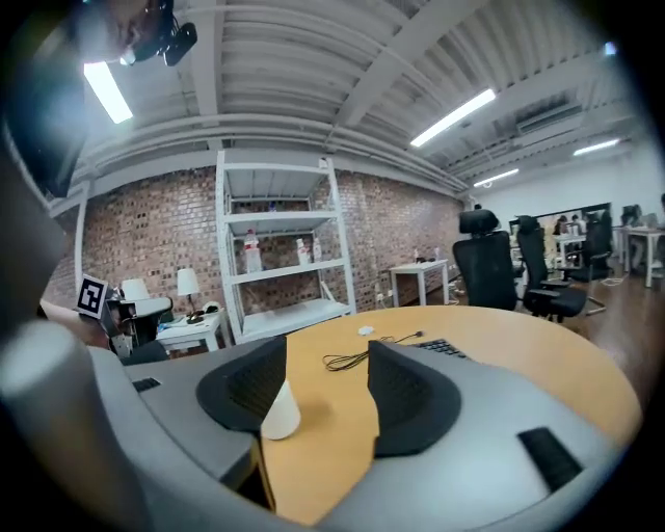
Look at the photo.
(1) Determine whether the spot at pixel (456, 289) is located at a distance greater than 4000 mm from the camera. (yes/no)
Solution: No
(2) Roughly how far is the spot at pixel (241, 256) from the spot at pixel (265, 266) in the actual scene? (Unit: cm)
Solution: Approx. 26.9 cm
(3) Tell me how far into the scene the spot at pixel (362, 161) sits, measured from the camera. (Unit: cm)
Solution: Approx. 219.9 cm
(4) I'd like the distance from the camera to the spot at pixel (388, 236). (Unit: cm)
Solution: Approx. 234.4 cm
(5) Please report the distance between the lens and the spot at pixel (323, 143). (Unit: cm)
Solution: Approx. 161.7 cm
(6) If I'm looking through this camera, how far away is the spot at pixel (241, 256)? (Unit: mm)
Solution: Approx. 1471 mm
